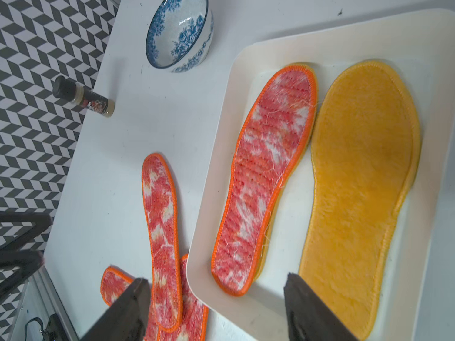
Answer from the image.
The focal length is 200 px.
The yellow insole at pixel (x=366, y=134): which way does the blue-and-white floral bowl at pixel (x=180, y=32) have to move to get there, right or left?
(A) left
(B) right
(B)

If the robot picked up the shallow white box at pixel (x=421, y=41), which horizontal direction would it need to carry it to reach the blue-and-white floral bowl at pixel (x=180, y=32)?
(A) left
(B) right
(A)

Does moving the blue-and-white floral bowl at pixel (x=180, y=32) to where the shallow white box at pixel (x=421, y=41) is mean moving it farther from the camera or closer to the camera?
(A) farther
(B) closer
(B)

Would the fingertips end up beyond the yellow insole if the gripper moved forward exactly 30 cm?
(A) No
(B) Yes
(B)

